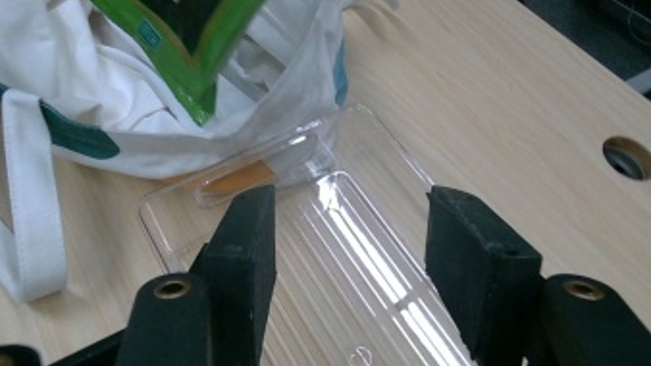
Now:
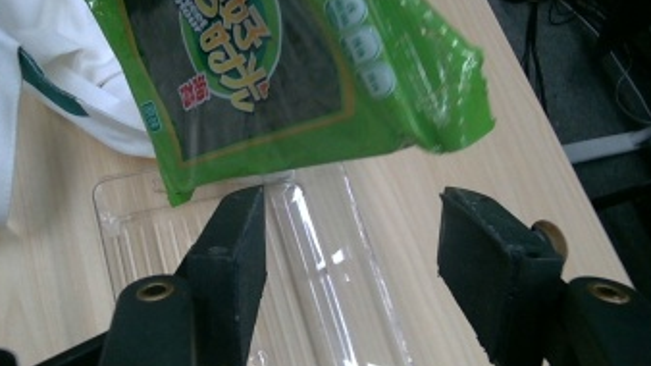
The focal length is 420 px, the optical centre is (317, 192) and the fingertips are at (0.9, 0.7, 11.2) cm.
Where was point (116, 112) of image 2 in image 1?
[141, 128]
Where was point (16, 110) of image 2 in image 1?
[51, 167]
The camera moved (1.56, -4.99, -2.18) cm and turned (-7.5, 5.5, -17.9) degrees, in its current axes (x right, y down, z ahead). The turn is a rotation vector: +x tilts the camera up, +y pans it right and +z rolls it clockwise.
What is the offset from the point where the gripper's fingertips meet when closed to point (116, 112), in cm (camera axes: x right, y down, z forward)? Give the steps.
Same point in image 1: (141, 128)
Lens distortion: small
Without the rotation = (141, 128) rotated by (7.5, -5.5, 17.9) degrees = (124, 4)
Shift in y = 4 − 112 = -108 px
Pixels from centre = 4 − 192 = -188 px
Depth = (focal length × move down − pixels from centre × move ahead) ÷ shift = (420 × (-4.99) − (-188) × (-2.18)) ÷ (-108) = (-2095.8 − 409.84) ÷ (-108) = -2505.64 ÷ (-108) = 23.2 cm
Right of the camera = (x − centre x) × depth ÷ focal length = (116 − 317) × 23.2 ÷ 420 = -11.1 cm
Down from the camera = (y − centre y) × depth ÷ focal length = (112 − 192) × 23.2 ÷ 420 = -4.4 cm
From the fingertips = (right, down, depth) − fingertips = (-11.1, -4.4, 23.2) − (0.9, 0.7, 11.2) = (-12.0, -5.1, 12.0) cm
If I closed now, would that point be between the fingertips? no
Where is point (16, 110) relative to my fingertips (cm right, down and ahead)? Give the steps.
Same point in image 1: (51, 167)
Lens distortion: small
Without the rotation = (51, 167) rotated by (7.5, -5.5, 17.9) degrees = (14, 12)
Shift in y = 12 − 110 = -98 px
Pixels from centre = 12 − 192 = -180 px
Depth = (focal length × move down − pixels from centre × move ahead) ÷ shift = (420 × (-4.99) − (-180) × (-2.18)) ÷ (-98) = (-2095.8 − 392.4) ÷ (-98) = -2488.2 ÷ (-98) = 25.4 cm
Right of the camera ≈ -18.4 cm
Down from the camera ≈ -5.0 cm
From the fingertips = (right, down, depth) − fingertips = (-18.4, -5.0, 25.4) − (0.9, 0.7, 11.2) = (-19.3, -5.7, 14.2) cm
If I closed now, would that point be between the fingertips? no
